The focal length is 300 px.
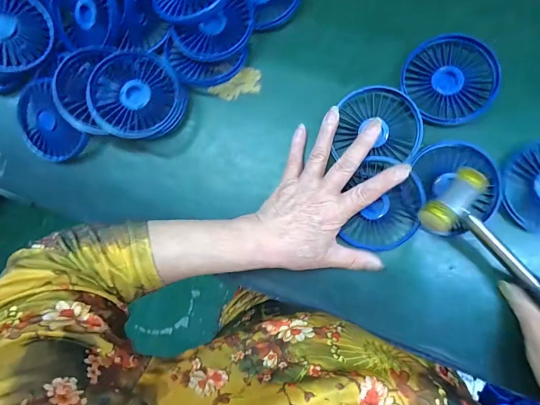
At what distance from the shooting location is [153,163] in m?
0.35

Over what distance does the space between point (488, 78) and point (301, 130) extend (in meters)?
0.18

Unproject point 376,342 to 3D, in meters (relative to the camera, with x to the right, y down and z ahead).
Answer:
(0.093, 0.122, 0.264)

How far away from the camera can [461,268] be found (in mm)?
293

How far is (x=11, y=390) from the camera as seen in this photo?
157mm

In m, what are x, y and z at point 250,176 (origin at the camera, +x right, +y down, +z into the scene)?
(-0.021, -0.028, 0.329)

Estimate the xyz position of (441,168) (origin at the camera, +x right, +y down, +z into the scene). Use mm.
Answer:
(168, -34, 296)

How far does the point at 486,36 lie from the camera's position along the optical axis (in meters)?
0.31

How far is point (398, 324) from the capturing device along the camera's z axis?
0.31m

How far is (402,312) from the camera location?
1.014 feet

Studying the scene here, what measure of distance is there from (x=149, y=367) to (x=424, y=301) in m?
0.26

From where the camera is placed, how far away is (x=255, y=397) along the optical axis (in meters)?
0.19

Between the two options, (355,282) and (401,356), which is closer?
(401,356)

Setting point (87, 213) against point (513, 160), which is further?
point (87, 213)

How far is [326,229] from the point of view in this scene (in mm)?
281

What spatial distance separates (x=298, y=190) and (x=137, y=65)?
8.35 inches

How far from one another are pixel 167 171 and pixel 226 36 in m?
0.16

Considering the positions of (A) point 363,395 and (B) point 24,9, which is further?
(B) point 24,9

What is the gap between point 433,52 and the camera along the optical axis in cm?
30.1

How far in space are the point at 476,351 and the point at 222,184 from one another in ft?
0.98

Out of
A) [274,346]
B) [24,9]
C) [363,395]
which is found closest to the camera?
[363,395]

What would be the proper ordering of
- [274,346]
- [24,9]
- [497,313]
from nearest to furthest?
[274,346]
[497,313]
[24,9]

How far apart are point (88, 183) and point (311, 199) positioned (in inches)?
9.81
